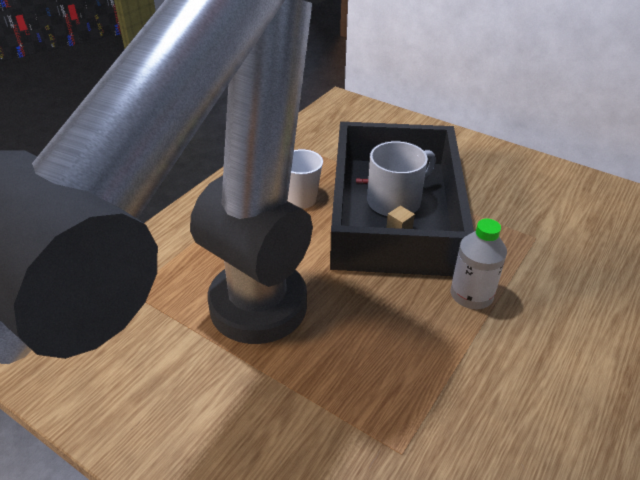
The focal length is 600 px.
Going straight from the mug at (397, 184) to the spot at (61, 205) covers 633 mm.
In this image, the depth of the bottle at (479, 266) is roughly 778 mm.
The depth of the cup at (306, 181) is 950 mm.
